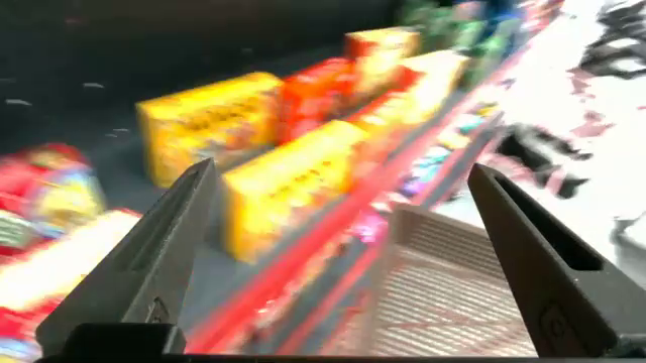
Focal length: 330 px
(1) What depth does the camera see pixel (70,19) at in centimeters? Round it.
Solution: 41 cm
(2) Depth reading at pixel (207,45) in centimeters? Round it.
Solution: 56 cm
(3) what is distance of pixel (47,282) to the camera
Give it in centimeters. Round it.
Solution: 25 cm
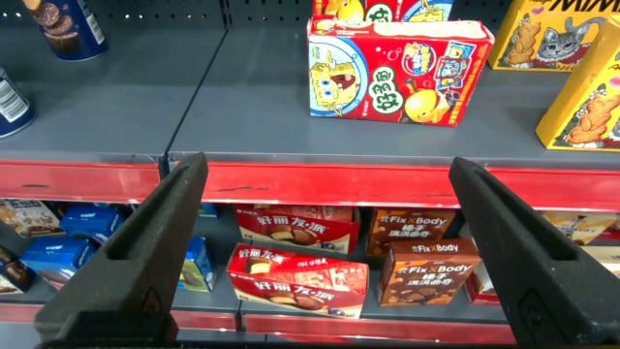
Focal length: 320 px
(4) What depth does the camera see pixel (291,220) at in centimeters? Round it.
Solution: 71 cm
(5) Depth reading at pixel (156,266) in centimeters? Round it.
Solution: 8 cm
(6) what is distance of pixel (227,142) to the camera
Give it in centimeters. Round it.
Solution: 32 cm
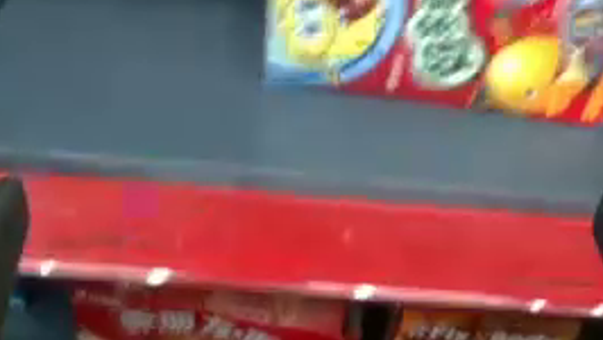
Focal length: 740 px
(7) What depth does the camera see pixel (5,143) at in centimeters? Round it.
Solution: 30 cm
(8) Depth reading at pixel (470,103) in centimeters? Round it.
Solution: 35 cm
(9) what is distance of pixel (73,216) to the camera
Give it in centimeters. Round it.
Solution: 32 cm
